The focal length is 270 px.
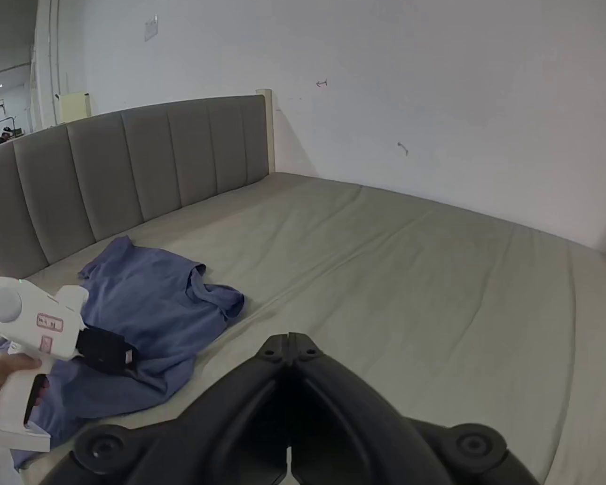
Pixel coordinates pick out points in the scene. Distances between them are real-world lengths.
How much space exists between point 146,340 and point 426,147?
0.953 meters

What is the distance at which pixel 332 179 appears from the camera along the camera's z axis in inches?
42.98

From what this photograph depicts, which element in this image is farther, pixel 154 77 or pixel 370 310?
pixel 154 77

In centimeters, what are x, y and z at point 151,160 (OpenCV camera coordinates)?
(-46.3, -24.8, 70.5)

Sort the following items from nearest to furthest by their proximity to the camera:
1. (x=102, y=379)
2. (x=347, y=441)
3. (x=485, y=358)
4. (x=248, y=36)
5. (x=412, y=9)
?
1. (x=347, y=441)
2. (x=102, y=379)
3. (x=485, y=358)
4. (x=412, y=9)
5. (x=248, y=36)

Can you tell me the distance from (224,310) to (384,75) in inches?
34.95

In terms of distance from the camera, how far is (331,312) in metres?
0.441

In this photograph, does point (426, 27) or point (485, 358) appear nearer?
point (485, 358)

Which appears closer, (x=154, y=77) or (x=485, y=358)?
(x=485, y=358)

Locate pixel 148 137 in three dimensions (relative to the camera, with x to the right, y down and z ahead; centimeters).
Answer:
(-46.3, -31.3, 67.1)

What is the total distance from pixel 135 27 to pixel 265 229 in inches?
86.03

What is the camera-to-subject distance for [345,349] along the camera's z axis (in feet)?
1.225

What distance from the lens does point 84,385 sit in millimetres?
256

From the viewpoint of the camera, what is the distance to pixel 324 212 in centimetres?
78.7

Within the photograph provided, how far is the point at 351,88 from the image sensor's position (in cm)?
87.3

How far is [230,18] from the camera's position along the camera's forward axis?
96.8 centimetres

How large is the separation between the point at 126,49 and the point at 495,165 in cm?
272.1

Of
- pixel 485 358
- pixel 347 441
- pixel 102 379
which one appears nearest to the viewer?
pixel 347 441

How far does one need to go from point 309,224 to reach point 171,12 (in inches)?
66.41

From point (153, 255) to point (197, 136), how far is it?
475 mm

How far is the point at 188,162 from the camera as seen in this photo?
2.693 feet

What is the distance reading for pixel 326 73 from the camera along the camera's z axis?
2.929 ft

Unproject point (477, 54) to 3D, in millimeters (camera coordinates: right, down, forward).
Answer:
(560, -570, 580)
